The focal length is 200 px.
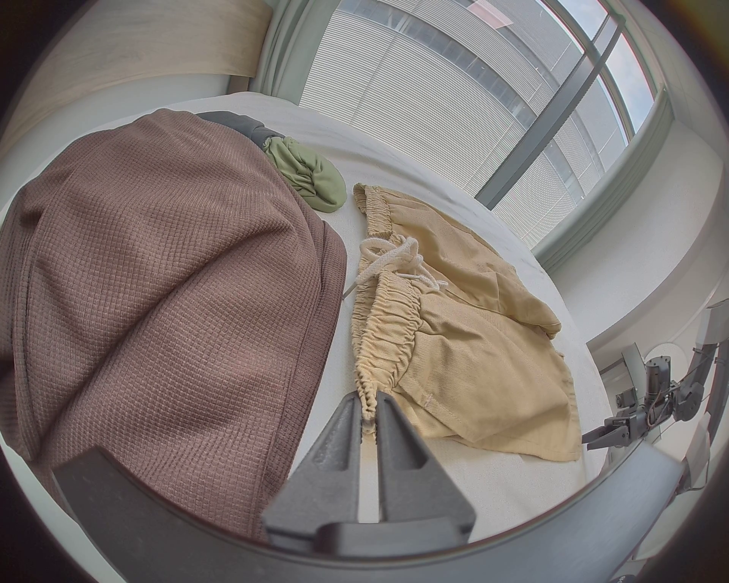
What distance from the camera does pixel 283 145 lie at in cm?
19.2

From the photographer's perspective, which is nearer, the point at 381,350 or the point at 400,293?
the point at 381,350

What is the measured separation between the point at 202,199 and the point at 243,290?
6.3cm

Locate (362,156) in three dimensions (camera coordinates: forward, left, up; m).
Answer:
(0.390, 0.005, 0.307)

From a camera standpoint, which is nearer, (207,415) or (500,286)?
(207,415)

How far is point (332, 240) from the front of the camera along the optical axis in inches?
7.05

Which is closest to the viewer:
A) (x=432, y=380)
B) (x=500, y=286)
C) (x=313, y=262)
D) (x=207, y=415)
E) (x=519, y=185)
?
(x=207, y=415)

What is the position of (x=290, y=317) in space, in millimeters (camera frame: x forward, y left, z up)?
(114, 45, -15)

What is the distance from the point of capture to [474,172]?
111.7 cm

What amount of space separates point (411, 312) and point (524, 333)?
262 millimetres

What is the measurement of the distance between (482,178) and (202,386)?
1.645m

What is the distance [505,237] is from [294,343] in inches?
38.46

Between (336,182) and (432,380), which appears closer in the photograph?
(432,380)

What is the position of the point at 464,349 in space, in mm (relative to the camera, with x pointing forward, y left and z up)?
(107, -60, -34)

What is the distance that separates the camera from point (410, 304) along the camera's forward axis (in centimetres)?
11.6

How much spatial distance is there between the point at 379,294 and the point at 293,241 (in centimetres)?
6.9

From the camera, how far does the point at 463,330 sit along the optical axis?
0.374 feet

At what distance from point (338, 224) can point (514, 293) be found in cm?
27.3

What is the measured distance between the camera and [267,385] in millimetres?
86

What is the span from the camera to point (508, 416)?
0.327ft

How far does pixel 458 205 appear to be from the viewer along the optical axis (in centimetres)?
61.3

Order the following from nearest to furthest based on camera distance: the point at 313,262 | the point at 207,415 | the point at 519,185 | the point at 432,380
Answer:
the point at 207,415 → the point at 432,380 → the point at 313,262 → the point at 519,185

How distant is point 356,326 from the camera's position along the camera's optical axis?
139mm
